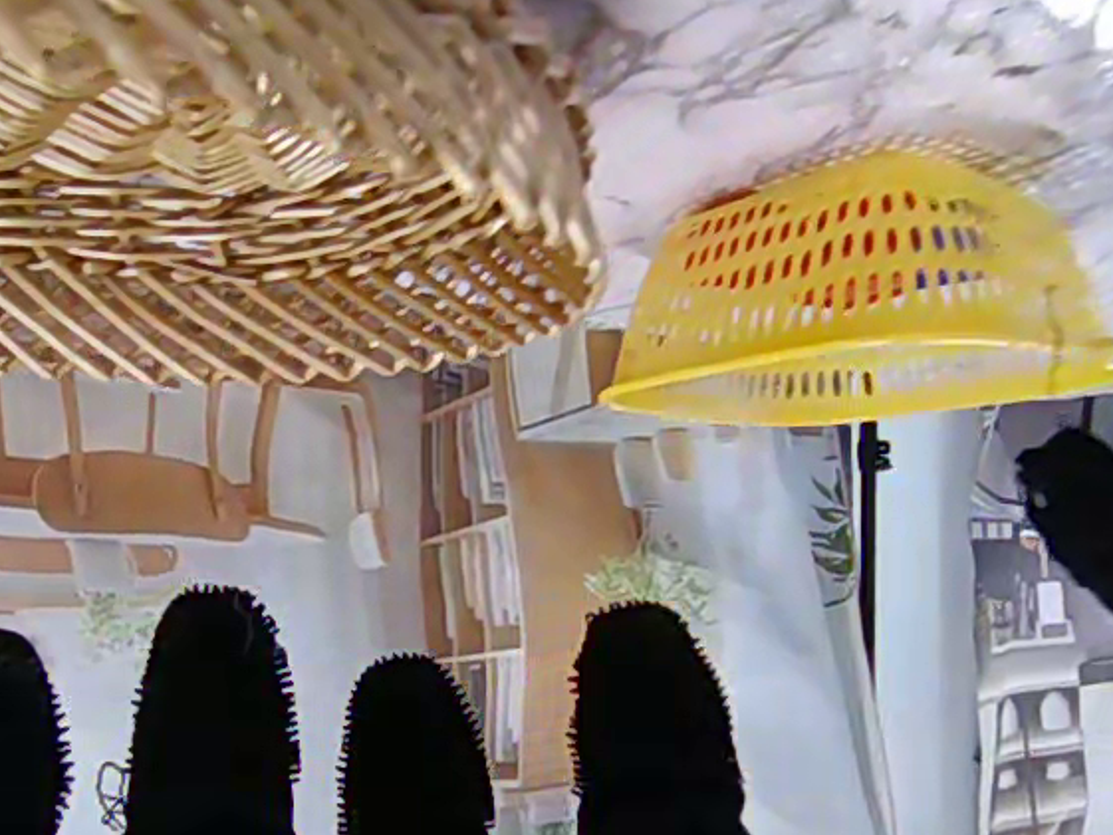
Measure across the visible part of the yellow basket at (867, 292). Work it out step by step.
Physical size ≈ 15.1 cm
Edge pixels: (633, 315), (1074, 260)
Size in the image = √((1074 - 633)² + (315 - 260)²) = 444 px
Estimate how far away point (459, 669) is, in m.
1.008
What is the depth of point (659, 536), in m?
1.173
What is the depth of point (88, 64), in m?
0.143
